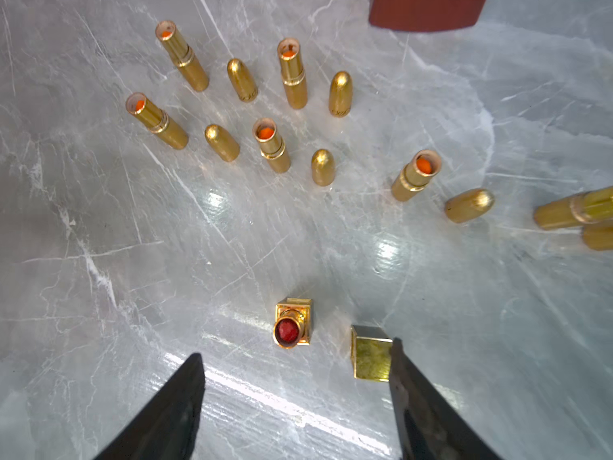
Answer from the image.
- tool tip to the square gold lipstick @ column 293, row 327 (cm): 6.7
